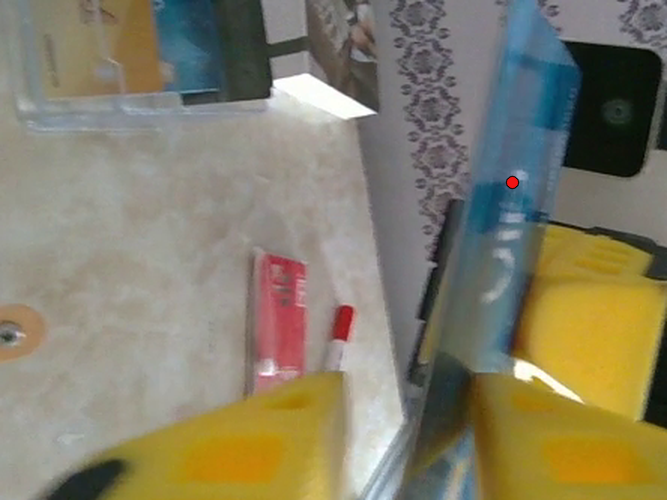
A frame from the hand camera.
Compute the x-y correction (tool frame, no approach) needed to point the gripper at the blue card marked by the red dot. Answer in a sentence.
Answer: Move 1.6cm right and 3.1cm up to align with the blue card marked by the red dot.
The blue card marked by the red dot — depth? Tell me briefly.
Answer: 9.4cm or so.
